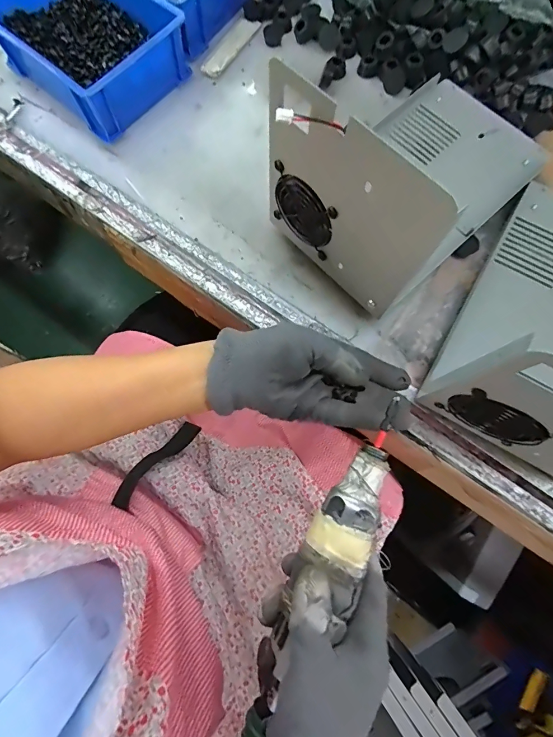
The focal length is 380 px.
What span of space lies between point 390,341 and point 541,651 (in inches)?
22.27

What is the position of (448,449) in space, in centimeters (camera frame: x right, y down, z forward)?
(15.4, 7.4, 34.7)

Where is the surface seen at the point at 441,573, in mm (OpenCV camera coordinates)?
(259, 324, 601)

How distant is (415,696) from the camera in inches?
16.47

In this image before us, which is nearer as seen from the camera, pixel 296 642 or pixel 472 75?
pixel 296 642

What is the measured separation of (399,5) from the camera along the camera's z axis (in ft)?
1.466

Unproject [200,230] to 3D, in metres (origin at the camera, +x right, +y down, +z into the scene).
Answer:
(-0.083, -0.149, 0.406)

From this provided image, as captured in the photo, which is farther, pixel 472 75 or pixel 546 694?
pixel 546 694

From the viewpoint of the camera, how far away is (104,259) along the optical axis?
4.176 ft

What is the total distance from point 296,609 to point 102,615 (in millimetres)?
114

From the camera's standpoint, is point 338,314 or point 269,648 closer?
point 269,648

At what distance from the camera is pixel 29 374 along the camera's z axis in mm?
280

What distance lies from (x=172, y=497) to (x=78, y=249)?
1.130 metres

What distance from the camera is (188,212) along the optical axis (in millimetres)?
413

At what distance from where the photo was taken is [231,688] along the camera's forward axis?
32.0 centimetres

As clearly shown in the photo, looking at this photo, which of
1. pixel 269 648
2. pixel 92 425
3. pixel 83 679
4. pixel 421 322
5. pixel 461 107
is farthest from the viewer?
pixel 461 107

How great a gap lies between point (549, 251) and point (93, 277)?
1.304 meters

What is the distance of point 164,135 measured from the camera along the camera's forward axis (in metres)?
0.437

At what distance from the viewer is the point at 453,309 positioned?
384mm

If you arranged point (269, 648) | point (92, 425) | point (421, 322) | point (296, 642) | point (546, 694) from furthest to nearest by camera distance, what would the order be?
point (546, 694)
point (421, 322)
point (92, 425)
point (269, 648)
point (296, 642)

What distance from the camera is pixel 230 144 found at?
43.7 cm

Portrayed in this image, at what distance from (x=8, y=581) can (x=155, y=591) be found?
0.111 m

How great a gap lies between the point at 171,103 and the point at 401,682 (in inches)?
28.37
